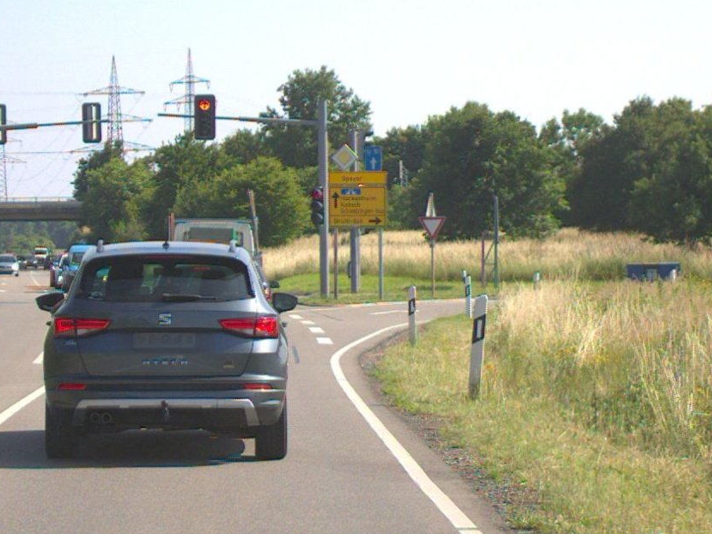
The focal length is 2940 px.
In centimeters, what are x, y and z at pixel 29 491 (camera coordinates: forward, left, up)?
(1864, 208, -142)

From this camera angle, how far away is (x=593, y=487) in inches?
723

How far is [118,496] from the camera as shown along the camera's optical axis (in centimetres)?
1809

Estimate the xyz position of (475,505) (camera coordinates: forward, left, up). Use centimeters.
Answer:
(1780, -72, -143)

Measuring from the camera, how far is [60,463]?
2094cm

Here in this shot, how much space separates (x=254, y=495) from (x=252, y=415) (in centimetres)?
247

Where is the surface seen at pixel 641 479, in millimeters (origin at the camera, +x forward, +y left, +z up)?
(19863, -1913, -1419)

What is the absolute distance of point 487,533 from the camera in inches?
632

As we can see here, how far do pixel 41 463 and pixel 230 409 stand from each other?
5.06ft

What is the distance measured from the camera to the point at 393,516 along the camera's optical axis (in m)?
17.1

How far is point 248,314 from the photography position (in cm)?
2068

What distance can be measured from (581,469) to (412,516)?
121 inches

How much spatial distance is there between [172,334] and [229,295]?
1.60 ft

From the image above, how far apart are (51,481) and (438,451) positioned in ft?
13.6

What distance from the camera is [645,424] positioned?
84.3ft

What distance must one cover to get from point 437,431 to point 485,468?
174 inches

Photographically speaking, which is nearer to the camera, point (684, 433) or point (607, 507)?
point (607, 507)

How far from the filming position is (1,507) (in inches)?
683

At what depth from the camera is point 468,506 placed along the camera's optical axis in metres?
17.8
